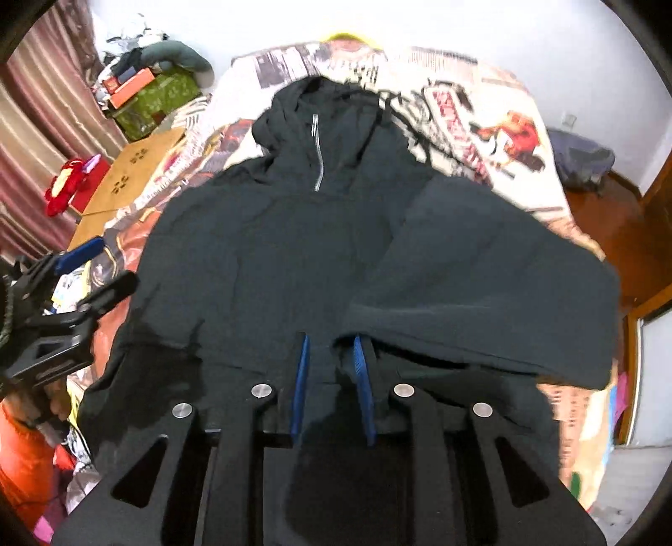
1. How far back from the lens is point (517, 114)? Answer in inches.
13.4 in.
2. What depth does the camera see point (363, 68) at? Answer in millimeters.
402 mm.
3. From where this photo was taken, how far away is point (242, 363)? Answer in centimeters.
21.1 cm.
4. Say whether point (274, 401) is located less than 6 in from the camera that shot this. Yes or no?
Yes.
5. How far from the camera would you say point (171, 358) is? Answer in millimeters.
218 mm.
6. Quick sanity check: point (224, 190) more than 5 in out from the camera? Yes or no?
Yes.
